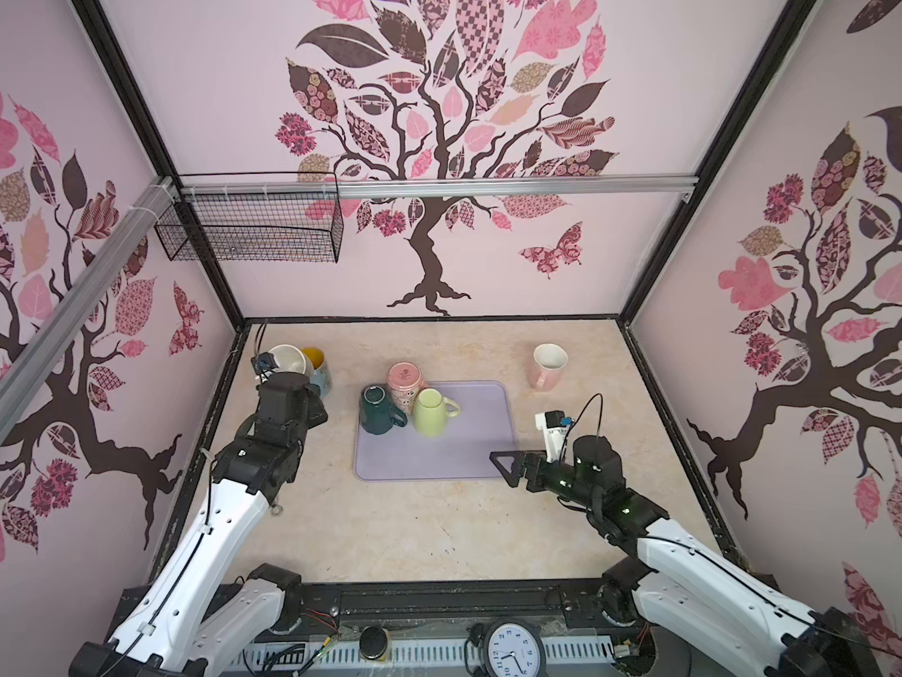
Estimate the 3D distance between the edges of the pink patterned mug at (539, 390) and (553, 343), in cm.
12.8
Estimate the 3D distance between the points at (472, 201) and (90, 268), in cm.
79.4
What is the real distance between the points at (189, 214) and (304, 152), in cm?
31.9
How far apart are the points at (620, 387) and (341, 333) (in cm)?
79.3
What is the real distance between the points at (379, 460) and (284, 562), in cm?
28.0
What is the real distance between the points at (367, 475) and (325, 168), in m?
0.701
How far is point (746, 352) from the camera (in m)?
0.835
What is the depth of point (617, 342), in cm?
119.1
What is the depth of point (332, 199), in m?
0.928
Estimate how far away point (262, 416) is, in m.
0.554
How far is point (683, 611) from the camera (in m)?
0.577
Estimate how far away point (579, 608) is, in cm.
75.0
